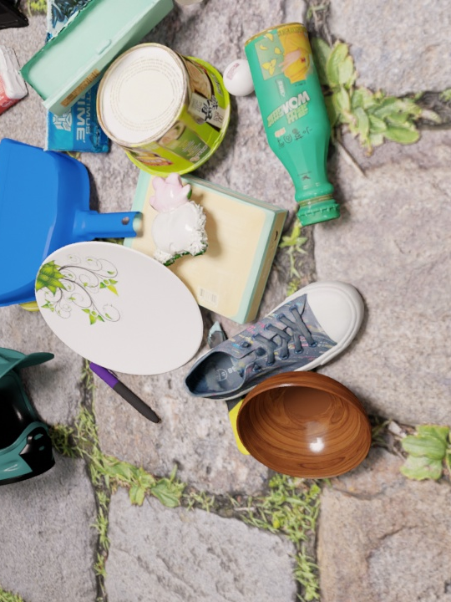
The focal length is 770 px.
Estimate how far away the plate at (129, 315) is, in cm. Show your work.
Edges: (39, 309), (200, 310)
True size across the view ≈ 21.1 cm
Size in pixels = √((200 − 39)² + (310 − 309)²) = 161 px
Depth = focal length × true size ÷ size in pixels = 770 × 21.1 ÷ 161 = 100.9 cm
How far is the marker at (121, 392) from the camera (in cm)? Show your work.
Edges: (92, 362), (159, 422)
True size across the view ≈ 12.7 cm
Size in pixels = √((159 − 92)² + (422 − 362)²) = 90 px
Depth = focal length × true size ÷ size in pixels = 770 × 12.7 ÷ 90 = 108.7 cm
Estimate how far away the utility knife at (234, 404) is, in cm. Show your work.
Edges: (213, 323), (248, 455)
True size across the view ≈ 17.2 cm
Size in pixels = √((248 − 213)² + (455 − 323)²) = 137 px
Depth = focal length × true size ÷ size in pixels = 770 × 17.2 ÷ 137 = 96.7 cm
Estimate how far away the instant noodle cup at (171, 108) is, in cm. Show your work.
Edges: (96, 108), (231, 108)
True size across the view ≈ 15.6 cm
Size in pixels = 231 − 96 = 135 px
Depth = focal length × true size ÷ size in pixels = 770 × 15.6 ÷ 135 = 89.0 cm
